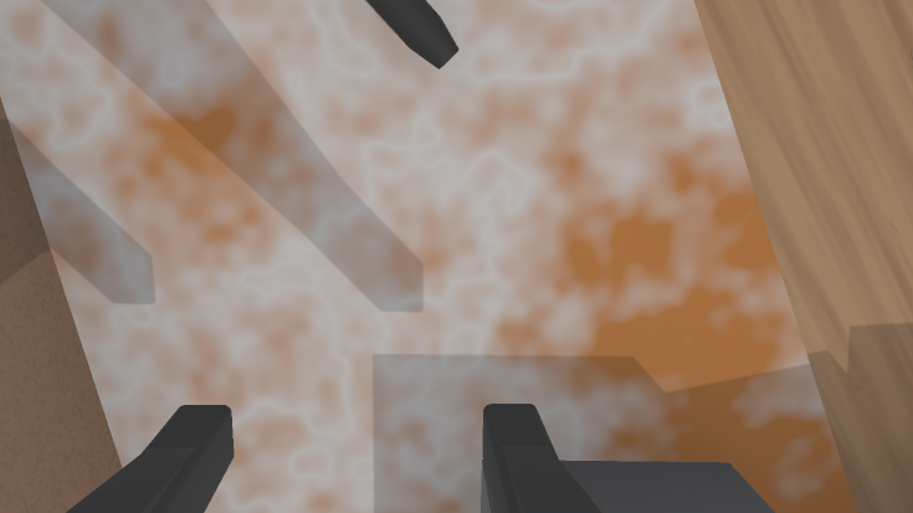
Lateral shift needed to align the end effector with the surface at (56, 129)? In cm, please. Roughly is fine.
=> 6 left
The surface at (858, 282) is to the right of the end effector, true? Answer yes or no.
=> Yes.
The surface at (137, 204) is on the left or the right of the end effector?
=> left
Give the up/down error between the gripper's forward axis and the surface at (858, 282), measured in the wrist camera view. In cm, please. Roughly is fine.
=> 2 up
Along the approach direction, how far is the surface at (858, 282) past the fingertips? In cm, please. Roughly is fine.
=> 2
